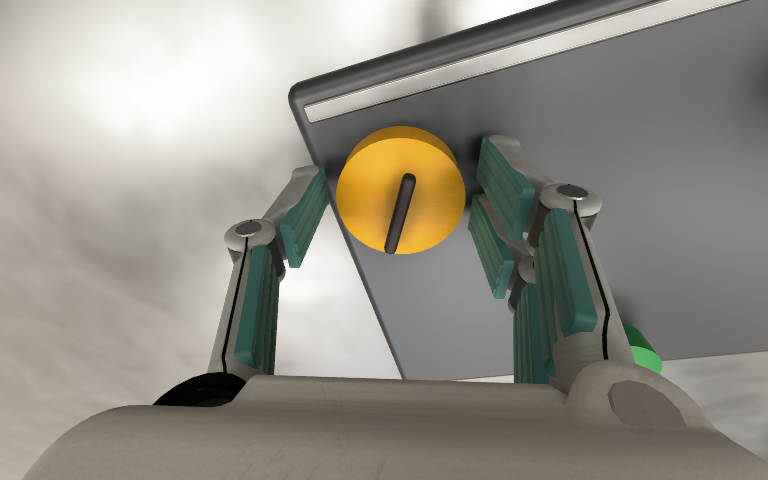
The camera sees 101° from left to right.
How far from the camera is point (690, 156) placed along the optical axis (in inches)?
5.29

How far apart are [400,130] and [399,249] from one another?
1.94 inches

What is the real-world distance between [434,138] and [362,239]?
0.05m

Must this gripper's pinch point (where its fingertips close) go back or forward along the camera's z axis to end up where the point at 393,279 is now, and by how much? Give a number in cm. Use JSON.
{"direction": "forward", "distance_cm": 5.5}

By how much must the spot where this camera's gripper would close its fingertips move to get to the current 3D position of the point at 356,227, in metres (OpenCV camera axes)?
(-0.018, 0.010, 0.004)

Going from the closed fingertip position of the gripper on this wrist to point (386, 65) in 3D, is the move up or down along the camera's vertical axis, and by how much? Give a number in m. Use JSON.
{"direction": "up", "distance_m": 0.053}

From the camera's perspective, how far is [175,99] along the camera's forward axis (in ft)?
0.49

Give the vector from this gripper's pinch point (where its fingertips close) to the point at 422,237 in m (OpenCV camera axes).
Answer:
(0.009, 0.014, 0.002)

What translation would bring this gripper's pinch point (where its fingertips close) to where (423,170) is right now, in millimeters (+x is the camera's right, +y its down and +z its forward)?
(8, -10, -14)

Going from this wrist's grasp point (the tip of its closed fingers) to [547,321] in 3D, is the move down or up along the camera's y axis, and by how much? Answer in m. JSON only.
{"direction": "down", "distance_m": 0.032}

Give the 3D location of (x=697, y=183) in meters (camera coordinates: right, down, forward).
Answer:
(0.138, -0.025, 0.141)

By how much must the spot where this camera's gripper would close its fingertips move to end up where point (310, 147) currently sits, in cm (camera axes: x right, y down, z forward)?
(-4.0, -2.7, 1.5)

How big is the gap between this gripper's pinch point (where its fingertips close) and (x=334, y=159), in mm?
40

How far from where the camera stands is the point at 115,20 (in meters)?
0.13

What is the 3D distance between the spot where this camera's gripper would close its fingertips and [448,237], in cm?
4.7

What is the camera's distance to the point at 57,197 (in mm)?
185

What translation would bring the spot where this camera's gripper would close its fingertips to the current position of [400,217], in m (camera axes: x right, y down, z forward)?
(0.000, 0.007, -0.013)

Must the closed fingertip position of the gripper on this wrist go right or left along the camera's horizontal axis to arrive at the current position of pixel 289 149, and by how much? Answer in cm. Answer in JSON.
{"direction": "left", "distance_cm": 5.4}

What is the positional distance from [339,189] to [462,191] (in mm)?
48

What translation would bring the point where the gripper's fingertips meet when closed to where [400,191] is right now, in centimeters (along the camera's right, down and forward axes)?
(-0.1, -0.2, -1.8)
